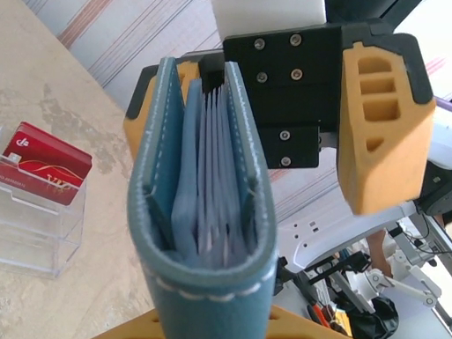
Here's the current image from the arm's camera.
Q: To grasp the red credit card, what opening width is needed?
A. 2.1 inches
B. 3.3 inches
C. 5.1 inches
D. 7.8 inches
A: B
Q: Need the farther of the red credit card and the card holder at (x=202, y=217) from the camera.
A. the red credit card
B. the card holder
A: A
